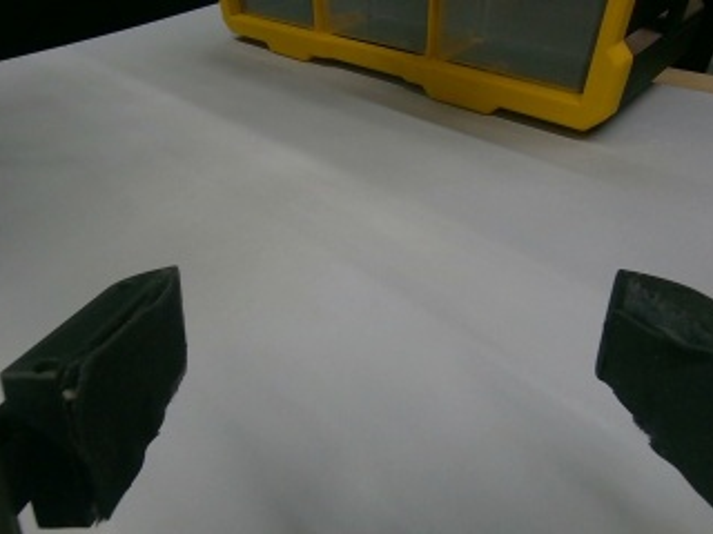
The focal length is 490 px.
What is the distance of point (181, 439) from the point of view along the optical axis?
165 mm

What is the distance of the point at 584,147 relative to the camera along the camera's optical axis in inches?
11.98

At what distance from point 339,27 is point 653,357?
406 mm

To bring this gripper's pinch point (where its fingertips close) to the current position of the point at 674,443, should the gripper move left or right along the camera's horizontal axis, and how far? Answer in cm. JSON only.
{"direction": "right", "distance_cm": 4.4}

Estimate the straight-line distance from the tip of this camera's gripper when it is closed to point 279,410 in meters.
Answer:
0.082

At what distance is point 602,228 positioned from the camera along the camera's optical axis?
24.3 centimetres

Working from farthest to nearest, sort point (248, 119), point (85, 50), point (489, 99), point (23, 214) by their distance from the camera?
point (85, 50) > point (248, 119) > point (489, 99) > point (23, 214)

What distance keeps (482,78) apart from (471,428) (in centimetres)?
25.4

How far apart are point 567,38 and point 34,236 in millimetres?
326

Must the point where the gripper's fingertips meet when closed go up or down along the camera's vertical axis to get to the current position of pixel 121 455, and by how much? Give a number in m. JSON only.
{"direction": "down", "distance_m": 0.021}

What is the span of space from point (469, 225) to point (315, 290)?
8.8cm

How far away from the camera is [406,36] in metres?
0.374

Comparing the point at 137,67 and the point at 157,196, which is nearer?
the point at 157,196

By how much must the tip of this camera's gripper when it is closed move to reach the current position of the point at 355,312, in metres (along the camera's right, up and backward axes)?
(-0.006, -0.013, -0.094)

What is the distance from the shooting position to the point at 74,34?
0.572m

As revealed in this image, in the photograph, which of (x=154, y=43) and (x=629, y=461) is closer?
(x=629, y=461)

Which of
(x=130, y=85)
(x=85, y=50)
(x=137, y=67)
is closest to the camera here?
(x=130, y=85)

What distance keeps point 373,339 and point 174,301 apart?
0.120 metres

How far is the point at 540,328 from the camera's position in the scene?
197 millimetres

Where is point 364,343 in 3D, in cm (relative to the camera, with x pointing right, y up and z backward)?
(0.3, -3.1, -19.4)

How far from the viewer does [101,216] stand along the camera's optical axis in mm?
270

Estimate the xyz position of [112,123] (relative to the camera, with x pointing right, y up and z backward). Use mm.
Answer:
(-187, 110, -364)

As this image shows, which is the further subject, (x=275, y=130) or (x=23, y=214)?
(x=275, y=130)

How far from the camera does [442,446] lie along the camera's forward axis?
0.160 metres

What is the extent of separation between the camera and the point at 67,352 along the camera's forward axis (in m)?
0.063

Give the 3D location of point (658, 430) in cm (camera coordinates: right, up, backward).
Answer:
(4.9, -2.6, -7.9)

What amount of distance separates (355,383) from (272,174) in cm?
16.2
